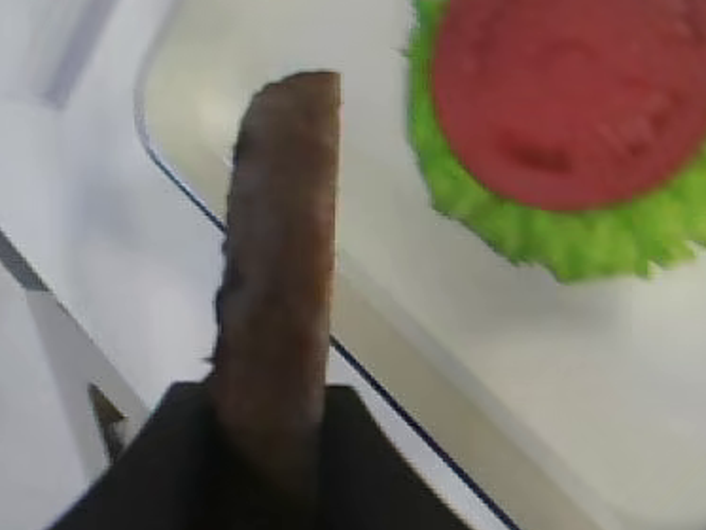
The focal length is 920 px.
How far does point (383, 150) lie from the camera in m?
0.319

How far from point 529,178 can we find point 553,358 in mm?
62

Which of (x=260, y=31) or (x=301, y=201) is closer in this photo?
(x=301, y=201)

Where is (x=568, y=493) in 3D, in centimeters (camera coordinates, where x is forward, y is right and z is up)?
(29.2, 6.5, -6.9)

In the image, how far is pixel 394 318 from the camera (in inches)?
12.55

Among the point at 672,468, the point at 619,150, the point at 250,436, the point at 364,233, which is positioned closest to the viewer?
the point at 250,436

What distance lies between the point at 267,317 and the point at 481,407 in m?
0.206

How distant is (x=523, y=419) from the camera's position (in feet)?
0.978

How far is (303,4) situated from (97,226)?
13.4cm

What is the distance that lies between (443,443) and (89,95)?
216 millimetres

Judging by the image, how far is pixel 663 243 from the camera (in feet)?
0.832

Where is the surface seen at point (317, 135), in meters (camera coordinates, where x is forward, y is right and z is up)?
(0.116, -0.005, 0.016)

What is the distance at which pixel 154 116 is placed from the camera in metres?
0.343

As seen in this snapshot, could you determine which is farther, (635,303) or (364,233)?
(364,233)

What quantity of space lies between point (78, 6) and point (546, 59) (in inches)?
8.83

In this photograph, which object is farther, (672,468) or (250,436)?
(672,468)

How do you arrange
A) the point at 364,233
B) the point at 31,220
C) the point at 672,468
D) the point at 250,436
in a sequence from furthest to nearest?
the point at 31,220
the point at 364,233
the point at 672,468
the point at 250,436

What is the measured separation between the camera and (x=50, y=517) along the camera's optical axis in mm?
468

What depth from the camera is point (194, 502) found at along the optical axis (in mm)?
92

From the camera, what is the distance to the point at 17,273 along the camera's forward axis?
44.7 cm

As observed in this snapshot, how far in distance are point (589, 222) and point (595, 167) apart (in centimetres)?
1.6

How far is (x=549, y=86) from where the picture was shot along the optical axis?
0.260 m

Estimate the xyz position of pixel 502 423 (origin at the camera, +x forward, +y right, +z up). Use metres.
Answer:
(0.301, 0.047, -0.050)
